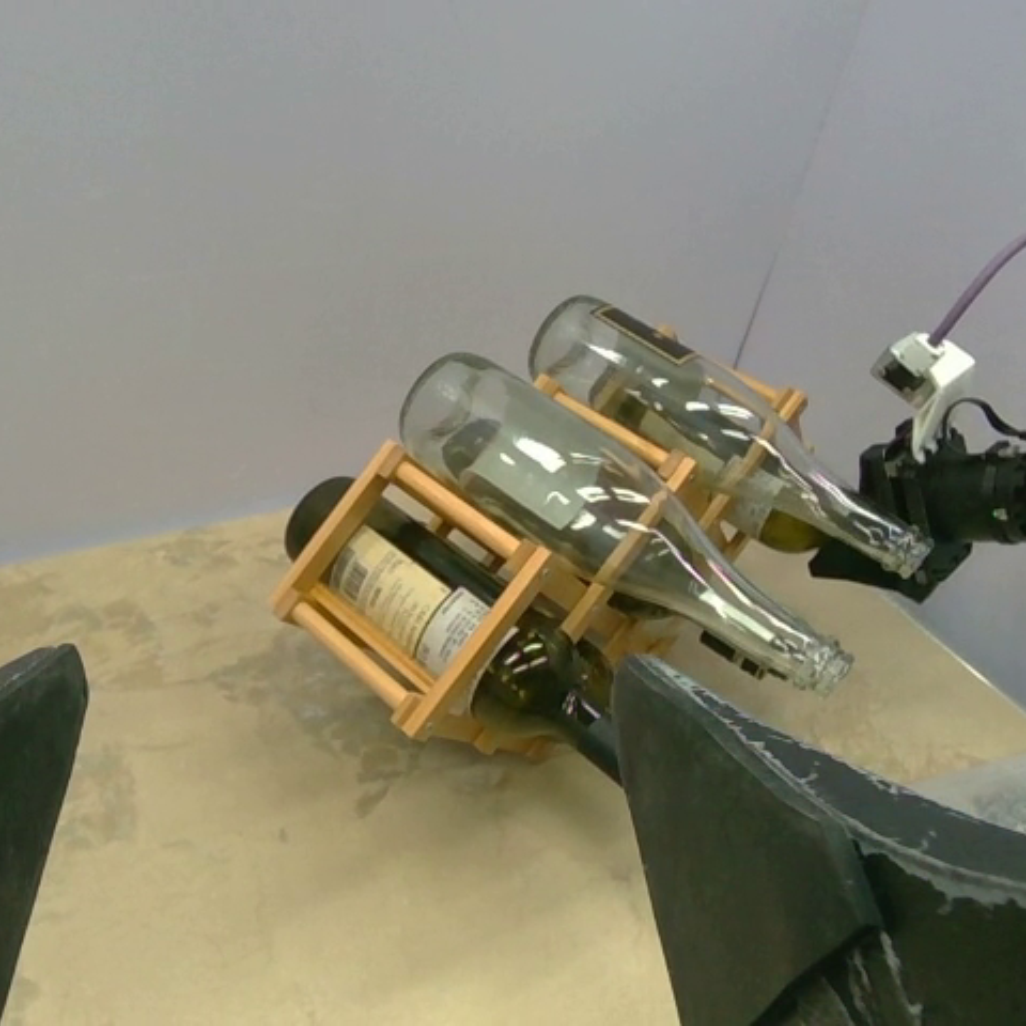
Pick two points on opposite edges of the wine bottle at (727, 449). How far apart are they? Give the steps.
Actual size ~ 6.9 cm
Edges: (704, 481), (762, 402)
Size in the image = sqrt((762 - 704)**2 + (481 - 402)**2) = 98 px
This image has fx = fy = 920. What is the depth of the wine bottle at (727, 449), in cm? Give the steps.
Distance from the camera = focal length * actual size / size in the image = 920 * 6.9 / 98 = 64.8 cm
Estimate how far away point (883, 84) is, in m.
0.849
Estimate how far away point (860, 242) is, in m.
0.904
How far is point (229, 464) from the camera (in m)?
0.846
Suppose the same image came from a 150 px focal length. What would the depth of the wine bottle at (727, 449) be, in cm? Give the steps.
Distance from the camera = focal length * actual size / size in the image = 150 * 6.9 / 98 = 10.6 cm
